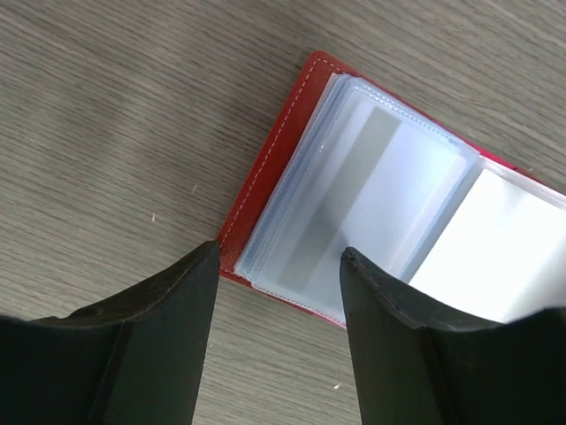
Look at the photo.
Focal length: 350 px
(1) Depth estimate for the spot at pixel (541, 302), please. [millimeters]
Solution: Approximately 170 mm
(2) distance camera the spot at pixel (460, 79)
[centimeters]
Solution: Approximately 14.3 cm
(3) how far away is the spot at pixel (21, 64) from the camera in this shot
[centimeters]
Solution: Approximately 13.3 cm
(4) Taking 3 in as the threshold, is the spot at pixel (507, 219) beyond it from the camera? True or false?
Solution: True
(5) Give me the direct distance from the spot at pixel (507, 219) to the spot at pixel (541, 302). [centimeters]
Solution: Approximately 5.4 cm
